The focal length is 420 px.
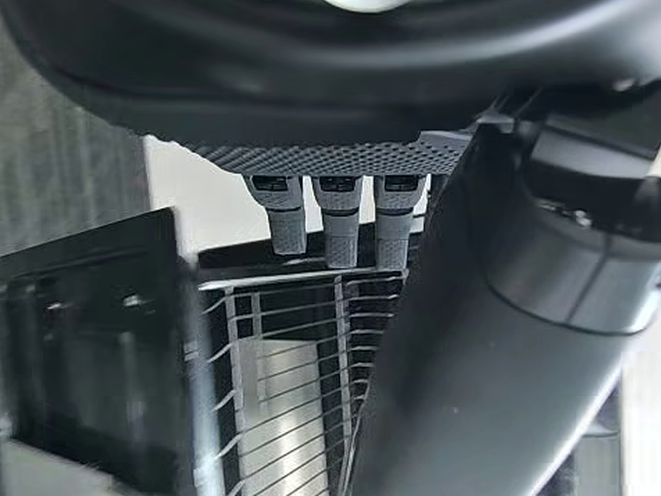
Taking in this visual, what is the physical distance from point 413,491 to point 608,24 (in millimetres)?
83

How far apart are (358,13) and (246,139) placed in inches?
1.13

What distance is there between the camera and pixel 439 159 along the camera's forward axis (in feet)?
0.31

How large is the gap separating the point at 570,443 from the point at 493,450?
0.041 ft

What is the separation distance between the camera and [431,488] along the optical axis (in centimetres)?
7.9

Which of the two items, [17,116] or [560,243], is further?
[17,116]

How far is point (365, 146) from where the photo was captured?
0.299ft

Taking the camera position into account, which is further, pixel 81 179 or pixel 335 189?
pixel 81 179

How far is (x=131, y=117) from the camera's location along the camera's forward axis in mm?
66

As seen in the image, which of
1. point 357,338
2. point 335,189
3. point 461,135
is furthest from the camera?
point 357,338

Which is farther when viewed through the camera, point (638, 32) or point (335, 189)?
point (335, 189)

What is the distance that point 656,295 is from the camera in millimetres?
51

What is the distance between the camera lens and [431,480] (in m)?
0.08

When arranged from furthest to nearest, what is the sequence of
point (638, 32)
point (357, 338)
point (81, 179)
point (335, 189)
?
point (81, 179), point (357, 338), point (335, 189), point (638, 32)

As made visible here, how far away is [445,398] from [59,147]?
2.582 ft

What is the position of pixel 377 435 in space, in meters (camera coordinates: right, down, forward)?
(0.009, 0.038, 0.083)

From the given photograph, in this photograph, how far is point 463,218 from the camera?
6.2 centimetres

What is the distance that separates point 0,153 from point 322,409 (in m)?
0.58

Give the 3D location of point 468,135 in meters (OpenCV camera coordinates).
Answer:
(0.025, -0.020, 0.074)

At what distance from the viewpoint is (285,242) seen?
0.17 meters

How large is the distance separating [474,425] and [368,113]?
0.05m

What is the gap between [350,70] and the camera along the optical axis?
54mm

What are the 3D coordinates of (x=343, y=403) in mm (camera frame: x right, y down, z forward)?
(18, 204, 546)
